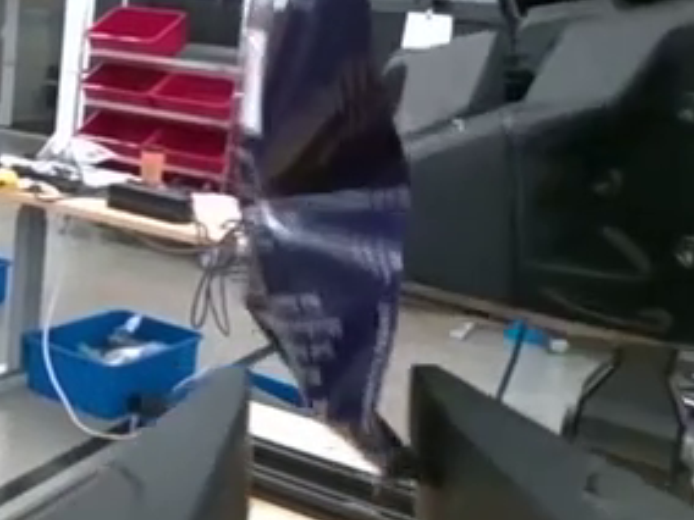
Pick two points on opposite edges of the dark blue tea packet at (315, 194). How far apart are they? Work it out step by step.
Real size ~ 2.0 cm
Endpoints: (240, 194), (409, 194)
Apparent size = 409 - 240 = 169 px
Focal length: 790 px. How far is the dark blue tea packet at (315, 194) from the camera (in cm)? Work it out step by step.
Distance from the camera = focal length * real size / apparent size = 790 * 2.0 / 169 = 9.3 cm
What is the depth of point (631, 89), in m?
0.13
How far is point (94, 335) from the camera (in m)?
3.01
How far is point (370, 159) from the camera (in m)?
0.09
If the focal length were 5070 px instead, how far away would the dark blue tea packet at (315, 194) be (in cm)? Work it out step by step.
Distance from the camera = focal length * real size / apparent size = 5070 * 2.0 / 169 = 60.0 cm
